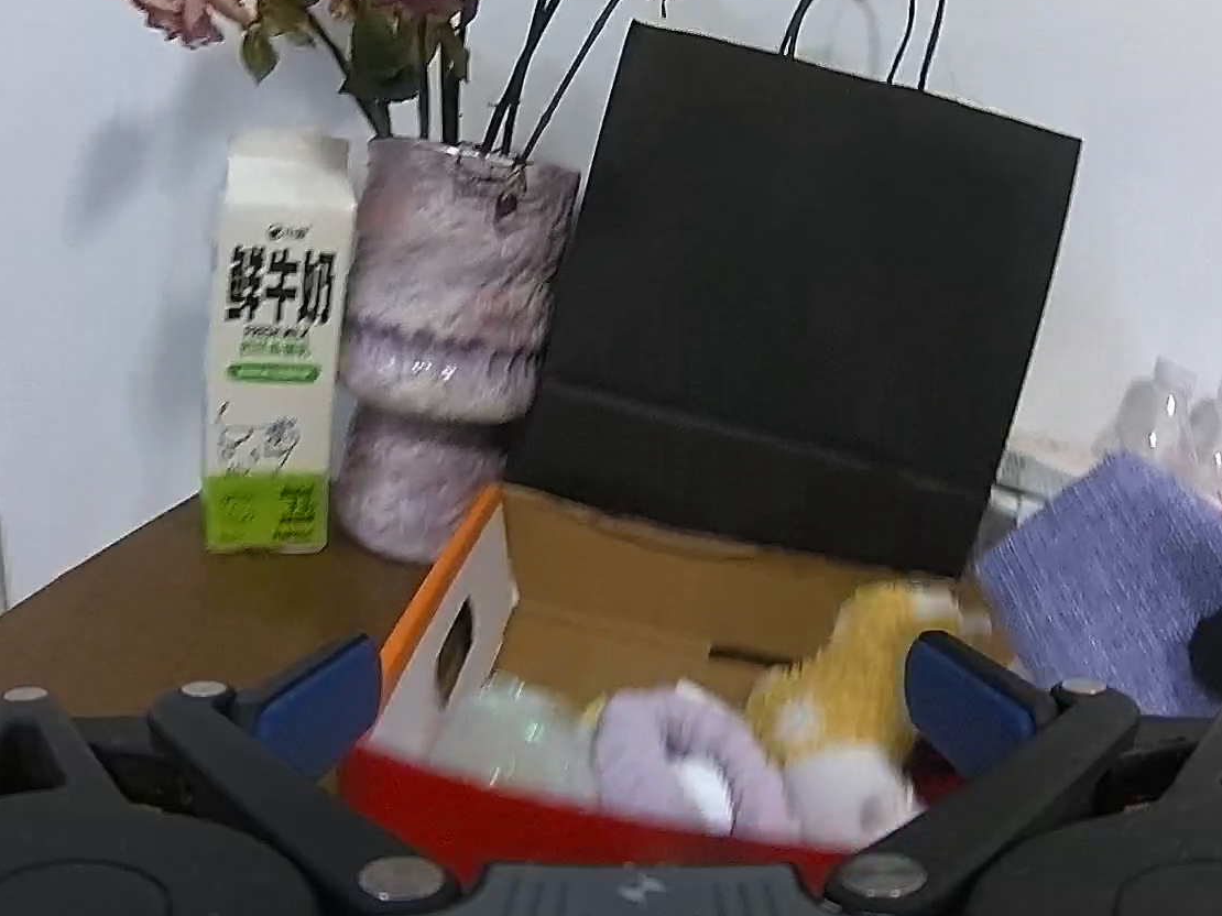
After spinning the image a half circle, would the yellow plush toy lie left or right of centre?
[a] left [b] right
[a]
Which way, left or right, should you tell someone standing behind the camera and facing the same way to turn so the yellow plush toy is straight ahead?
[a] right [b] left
[a]
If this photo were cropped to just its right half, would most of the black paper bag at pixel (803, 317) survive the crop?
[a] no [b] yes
[b]
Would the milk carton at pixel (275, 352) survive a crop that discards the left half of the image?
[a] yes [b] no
[b]
